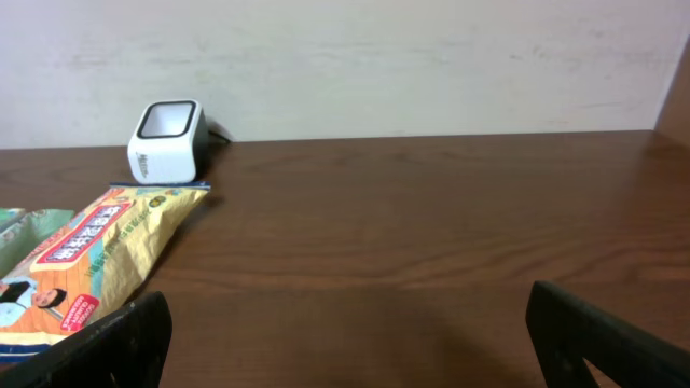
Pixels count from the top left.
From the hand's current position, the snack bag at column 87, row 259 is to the left.
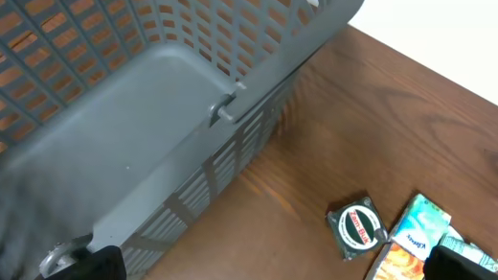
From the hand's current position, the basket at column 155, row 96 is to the left.
